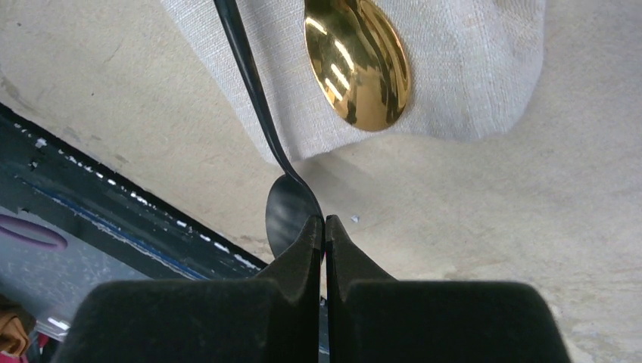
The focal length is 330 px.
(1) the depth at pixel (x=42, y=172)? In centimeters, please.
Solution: 25.0 centimeters
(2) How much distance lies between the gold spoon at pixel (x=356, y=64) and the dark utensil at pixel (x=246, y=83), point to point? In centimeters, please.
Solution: 4.4 centimeters
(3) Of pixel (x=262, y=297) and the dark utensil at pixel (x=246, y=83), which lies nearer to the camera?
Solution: pixel (x=262, y=297)
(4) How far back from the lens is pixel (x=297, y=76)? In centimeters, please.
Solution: 14.9 centimeters
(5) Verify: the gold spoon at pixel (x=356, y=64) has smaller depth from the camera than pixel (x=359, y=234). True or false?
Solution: true
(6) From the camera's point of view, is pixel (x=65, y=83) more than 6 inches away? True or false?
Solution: true
